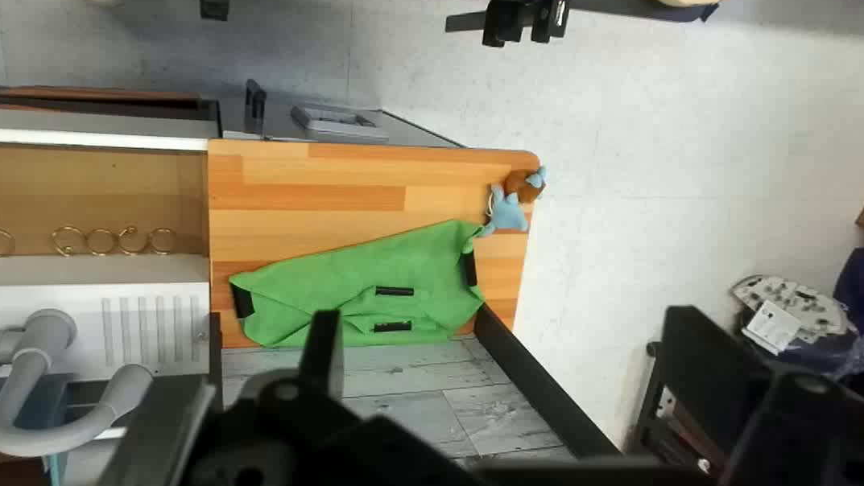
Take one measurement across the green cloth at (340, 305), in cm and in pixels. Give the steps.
Actual size: about 26.6 cm
Endpoints: (243, 329), (464, 276)
Size in pixels = sqrt((464 - 243)^2 + (329 - 276)^2) = 227 px
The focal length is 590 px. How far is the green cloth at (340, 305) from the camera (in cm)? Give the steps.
Distance from the camera = focal length * actual size / size in pixels = 590 * 26.6 / 227 = 69.1 cm
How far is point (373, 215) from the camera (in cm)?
66.3
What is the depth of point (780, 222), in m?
1.56
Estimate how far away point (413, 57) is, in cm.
115.4
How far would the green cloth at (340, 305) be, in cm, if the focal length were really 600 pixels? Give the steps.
Distance from the camera = focal length * actual size / size in pixels = 600 * 26.6 / 227 = 70.3 cm
